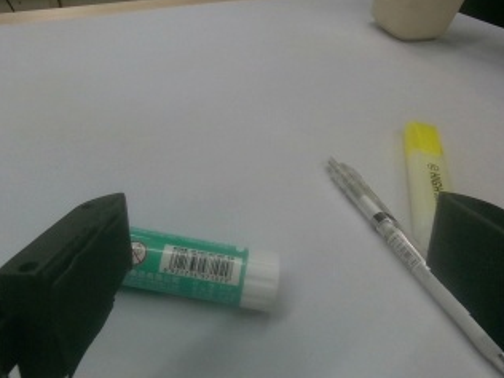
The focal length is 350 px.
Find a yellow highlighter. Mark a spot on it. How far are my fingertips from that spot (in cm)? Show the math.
Where the fingertips would meet: at (275, 209), depth ≈ 11.4 cm
Yellow highlighter: at (425, 176), depth ≈ 21.6 cm
Ahead = object depth - fingertip depth = 21.6 - 11.4 = 10.2 cm
Right of the fingertips ≈ 10.2 cm
Down from the fingertips ≈ -1.4 cm
Total distance = √(ahead² + right² + down²) = √(10.2² + 10.2² + (-1.4)²) = 14.5 cm
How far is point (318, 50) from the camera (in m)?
0.38
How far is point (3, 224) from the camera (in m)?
0.18
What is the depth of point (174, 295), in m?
0.16
